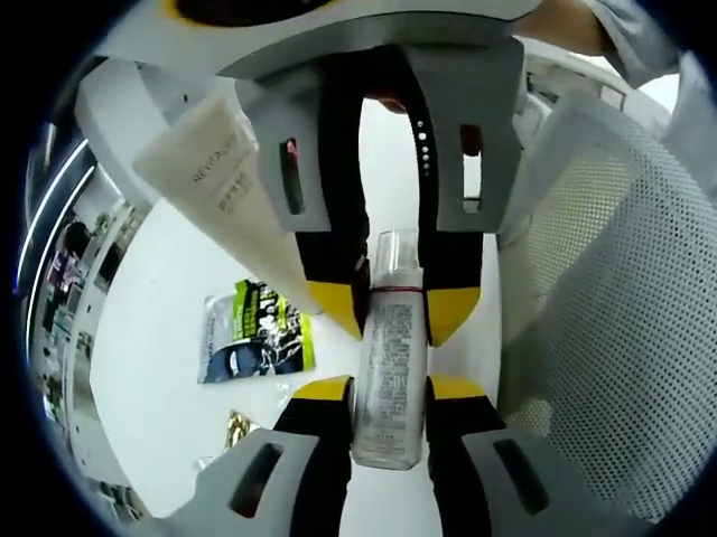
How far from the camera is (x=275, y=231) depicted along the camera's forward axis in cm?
11.3

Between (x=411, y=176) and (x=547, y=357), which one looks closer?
(x=547, y=357)

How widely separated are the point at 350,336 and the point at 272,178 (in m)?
0.149

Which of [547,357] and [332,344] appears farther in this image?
[332,344]

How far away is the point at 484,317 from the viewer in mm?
178

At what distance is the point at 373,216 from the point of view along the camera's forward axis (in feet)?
0.848

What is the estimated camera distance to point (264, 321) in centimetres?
21.3

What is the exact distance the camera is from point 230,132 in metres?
0.078

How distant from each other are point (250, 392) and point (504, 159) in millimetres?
248

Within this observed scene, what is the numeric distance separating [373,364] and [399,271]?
46mm

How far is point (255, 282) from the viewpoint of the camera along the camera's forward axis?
0.241 meters

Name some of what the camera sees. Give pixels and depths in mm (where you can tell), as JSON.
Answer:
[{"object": "green-and-black sachet", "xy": [255, 330], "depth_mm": 210}, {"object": "clear bottle", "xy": [390, 369]}, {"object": "white tube", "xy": [219, 168], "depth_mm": 76}, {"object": "counter", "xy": [157, 336]}]

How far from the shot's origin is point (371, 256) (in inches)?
9.05

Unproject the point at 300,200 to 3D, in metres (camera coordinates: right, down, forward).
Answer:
(-0.029, -0.027, 0.078)

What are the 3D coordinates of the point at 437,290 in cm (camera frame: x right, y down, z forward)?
(2.0, 0.5, 8.5)

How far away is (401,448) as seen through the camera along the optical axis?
0.234 feet

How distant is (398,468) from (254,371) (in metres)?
0.175
